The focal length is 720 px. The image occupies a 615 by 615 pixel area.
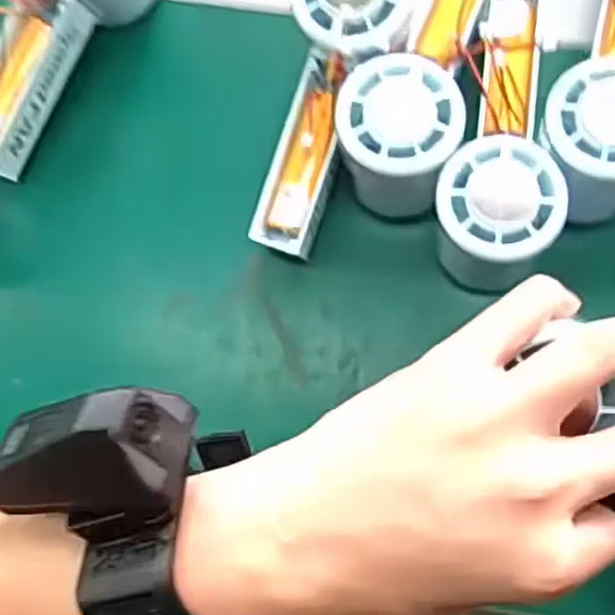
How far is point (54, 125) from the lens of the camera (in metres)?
0.421

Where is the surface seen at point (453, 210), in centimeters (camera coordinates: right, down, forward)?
(6.6, -4.2, 32.0)

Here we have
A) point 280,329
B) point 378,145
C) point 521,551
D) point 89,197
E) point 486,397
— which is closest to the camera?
point 521,551

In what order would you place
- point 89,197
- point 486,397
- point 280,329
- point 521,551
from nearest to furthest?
1. point 521,551
2. point 486,397
3. point 280,329
4. point 89,197

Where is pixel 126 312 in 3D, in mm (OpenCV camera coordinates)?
(-98, 4, 413)

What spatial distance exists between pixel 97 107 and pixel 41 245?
0.268 feet

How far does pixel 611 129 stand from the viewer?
312 mm

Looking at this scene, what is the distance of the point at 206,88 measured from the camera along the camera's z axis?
422 mm

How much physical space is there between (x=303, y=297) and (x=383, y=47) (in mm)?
127

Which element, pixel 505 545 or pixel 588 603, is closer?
pixel 505 545

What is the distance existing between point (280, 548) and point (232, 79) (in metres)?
0.289

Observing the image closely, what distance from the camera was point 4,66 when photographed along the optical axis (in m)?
0.392

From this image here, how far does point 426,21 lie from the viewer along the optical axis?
1.205ft

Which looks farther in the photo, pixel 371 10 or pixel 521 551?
pixel 371 10

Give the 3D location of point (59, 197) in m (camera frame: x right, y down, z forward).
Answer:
(-0.134, -0.058, 0.421)

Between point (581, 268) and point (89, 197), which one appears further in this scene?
point (89, 197)

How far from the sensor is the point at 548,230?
311 mm

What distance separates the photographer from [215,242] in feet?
1.371

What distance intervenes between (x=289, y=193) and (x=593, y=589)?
0.294 meters

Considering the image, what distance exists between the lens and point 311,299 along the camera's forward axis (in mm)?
381

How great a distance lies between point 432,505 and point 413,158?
178 mm

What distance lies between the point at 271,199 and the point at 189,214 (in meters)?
0.077

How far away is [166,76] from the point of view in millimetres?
423
